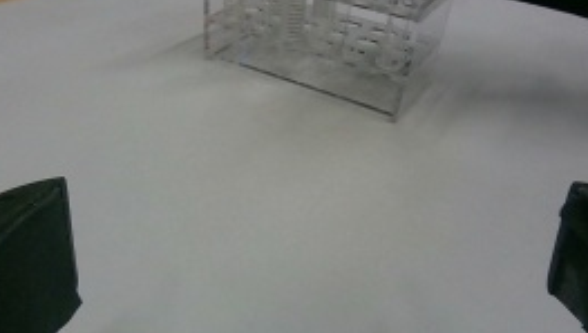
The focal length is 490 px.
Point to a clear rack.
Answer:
[327,34]

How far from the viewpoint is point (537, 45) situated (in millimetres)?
461

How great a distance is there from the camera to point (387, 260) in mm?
222

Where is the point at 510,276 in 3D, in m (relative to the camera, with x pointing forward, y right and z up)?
(0.221, 0.097, -0.049)

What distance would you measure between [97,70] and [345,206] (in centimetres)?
21.0

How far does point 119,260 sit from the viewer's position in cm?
20.5

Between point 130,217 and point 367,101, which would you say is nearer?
point 130,217

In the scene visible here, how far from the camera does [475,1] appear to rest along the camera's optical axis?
1.825 ft

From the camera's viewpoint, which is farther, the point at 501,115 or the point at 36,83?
the point at 501,115

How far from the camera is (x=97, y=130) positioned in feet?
0.923

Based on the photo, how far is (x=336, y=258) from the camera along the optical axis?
22.0 cm

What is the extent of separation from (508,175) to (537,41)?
0.242 metres

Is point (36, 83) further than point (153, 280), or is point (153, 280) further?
point (36, 83)

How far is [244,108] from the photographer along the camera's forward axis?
319 mm

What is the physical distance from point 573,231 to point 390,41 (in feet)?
0.773

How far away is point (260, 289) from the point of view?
20.1 centimetres

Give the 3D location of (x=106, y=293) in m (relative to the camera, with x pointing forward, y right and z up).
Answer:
(0.190, -0.076, -0.051)

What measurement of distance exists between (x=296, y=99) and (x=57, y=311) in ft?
0.879
